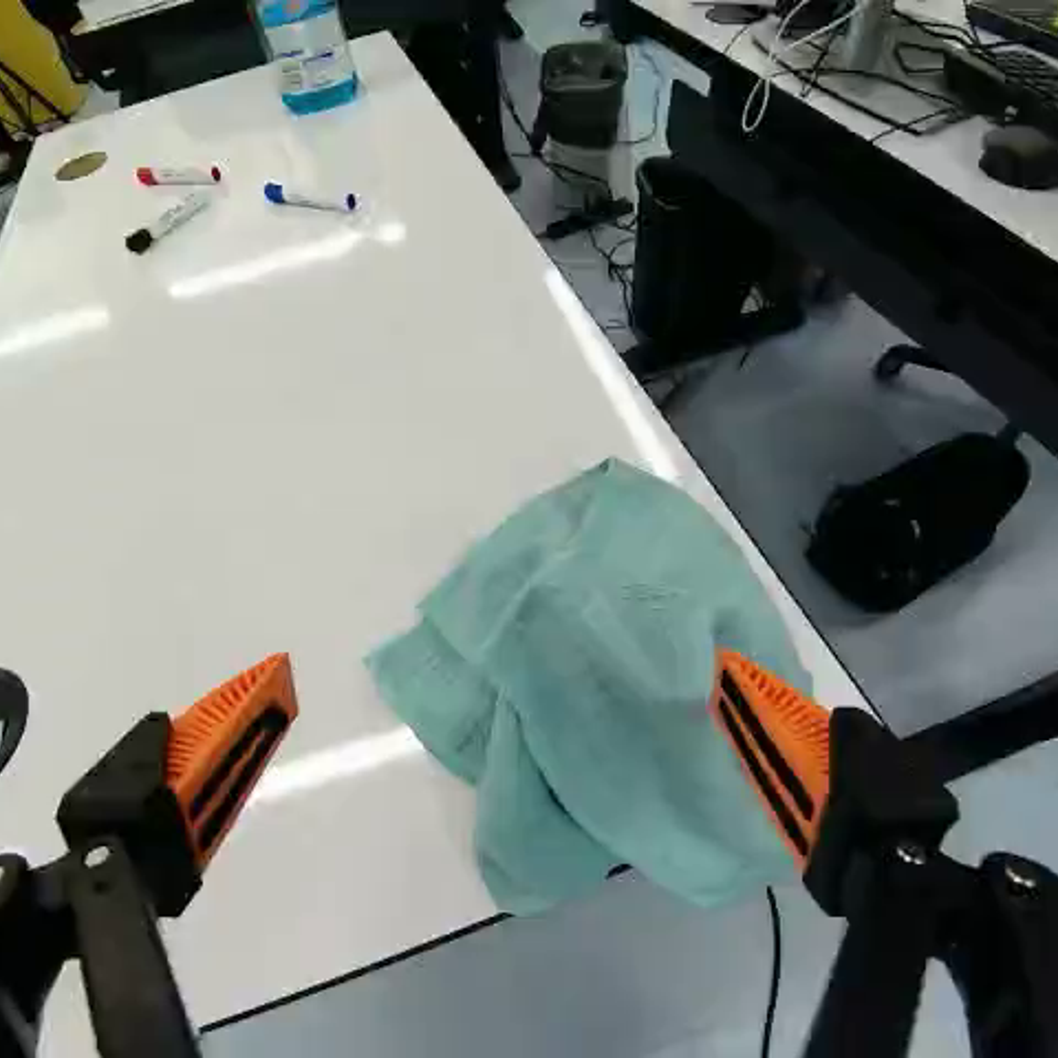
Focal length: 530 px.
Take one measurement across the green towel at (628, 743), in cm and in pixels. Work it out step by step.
Real span ~ 21.0 cm
Edge pixels: (507, 521), (715, 902)
Apparent span = sqrt((715 - 507)**2 + (902 - 521)**2) = 434 px
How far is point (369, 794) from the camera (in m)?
0.253
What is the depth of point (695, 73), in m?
0.768
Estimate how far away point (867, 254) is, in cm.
62.6
